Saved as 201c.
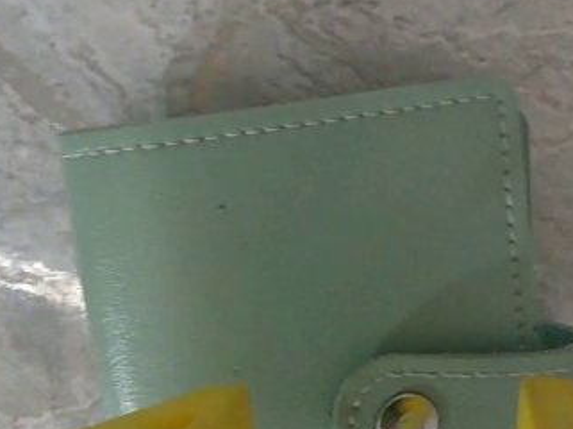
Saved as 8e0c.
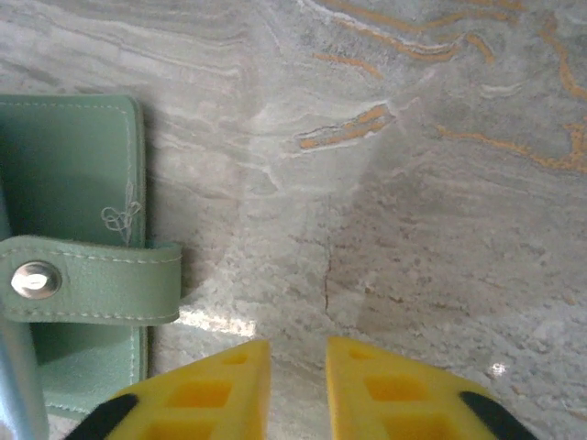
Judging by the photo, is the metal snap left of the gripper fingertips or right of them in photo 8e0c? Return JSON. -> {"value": "left"}
